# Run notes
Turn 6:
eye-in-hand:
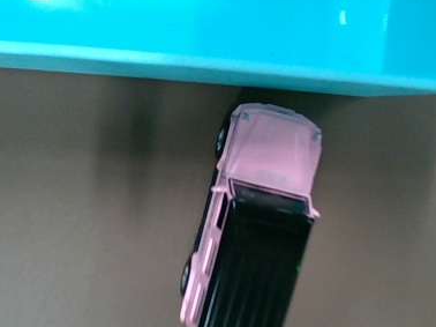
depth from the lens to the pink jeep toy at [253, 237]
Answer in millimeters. About 219 millimetres.
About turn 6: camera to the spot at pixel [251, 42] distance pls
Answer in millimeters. About 265 millimetres.
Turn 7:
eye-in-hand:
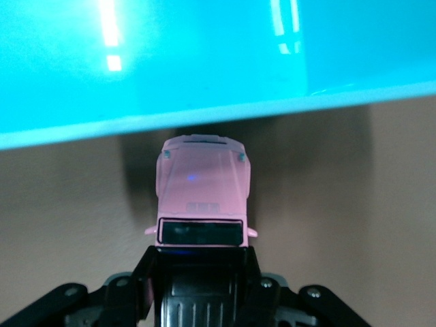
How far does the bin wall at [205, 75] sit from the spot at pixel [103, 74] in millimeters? About 65 millimetres.
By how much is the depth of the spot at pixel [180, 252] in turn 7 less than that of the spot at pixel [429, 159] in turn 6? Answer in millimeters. 154 millimetres.
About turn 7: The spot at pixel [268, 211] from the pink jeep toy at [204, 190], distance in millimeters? About 61 millimetres.
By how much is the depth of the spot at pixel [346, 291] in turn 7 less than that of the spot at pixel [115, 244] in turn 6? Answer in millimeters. 65 millimetres.
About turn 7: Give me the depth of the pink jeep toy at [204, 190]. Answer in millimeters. About 140 millimetres.
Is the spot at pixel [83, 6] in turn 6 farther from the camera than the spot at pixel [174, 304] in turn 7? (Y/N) Y.
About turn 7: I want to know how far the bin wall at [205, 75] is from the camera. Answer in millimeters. About 172 millimetres.
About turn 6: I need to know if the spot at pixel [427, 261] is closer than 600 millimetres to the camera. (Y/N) Y.
